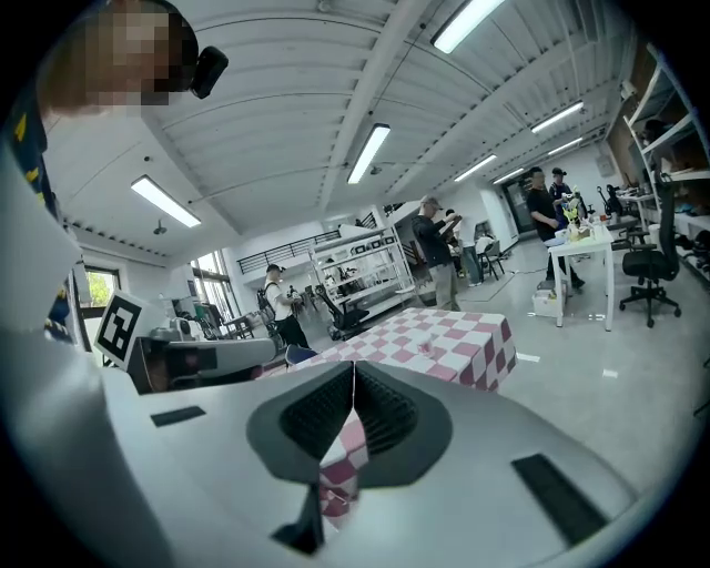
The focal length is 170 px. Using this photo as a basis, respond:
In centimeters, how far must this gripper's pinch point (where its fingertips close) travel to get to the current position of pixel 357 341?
78.3

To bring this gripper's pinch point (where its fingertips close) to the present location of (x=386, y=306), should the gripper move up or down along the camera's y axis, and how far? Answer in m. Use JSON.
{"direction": "down", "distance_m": 0.525}

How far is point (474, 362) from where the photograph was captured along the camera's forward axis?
0.40 meters

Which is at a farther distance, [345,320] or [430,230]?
[345,320]

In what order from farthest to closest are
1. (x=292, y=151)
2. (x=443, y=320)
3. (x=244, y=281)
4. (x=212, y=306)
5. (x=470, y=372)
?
(x=244, y=281) > (x=212, y=306) > (x=292, y=151) > (x=443, y=320) > (x=470, y=372)

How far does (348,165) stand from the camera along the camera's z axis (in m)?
2.54

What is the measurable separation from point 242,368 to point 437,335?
0.66 metres

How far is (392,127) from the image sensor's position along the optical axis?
6.135 ft

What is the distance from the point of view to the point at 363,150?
5.905ft

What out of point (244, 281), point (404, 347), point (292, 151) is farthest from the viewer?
point (244, 281)

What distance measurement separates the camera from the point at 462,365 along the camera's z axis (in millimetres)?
395

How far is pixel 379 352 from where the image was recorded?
25.73 inches

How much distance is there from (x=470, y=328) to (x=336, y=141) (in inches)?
100.16

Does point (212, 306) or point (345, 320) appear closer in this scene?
point (345, 320)

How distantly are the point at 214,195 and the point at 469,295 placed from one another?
4.37 metres

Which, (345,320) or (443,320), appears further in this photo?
(345,320)

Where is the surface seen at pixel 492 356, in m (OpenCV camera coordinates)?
(0.453, 0.257, 0.439)

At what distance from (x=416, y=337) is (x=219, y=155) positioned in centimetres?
251.7

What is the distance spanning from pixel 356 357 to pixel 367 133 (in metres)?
2.69

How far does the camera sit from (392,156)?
2658mm

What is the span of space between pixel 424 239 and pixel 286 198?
258.7 centimetres

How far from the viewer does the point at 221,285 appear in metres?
4.28

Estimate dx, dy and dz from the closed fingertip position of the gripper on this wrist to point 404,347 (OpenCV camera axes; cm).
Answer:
(19.8, 21.5, 51.3)

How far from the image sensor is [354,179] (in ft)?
7.97

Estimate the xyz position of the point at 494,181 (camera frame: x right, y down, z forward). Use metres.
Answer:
(4.759, -3.387, 4.290)

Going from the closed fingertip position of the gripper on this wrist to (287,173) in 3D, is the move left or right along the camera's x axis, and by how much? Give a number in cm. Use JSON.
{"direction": "left", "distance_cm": 101.5}

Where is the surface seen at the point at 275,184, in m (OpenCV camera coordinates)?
(-1.296, -1.540, 2.353)
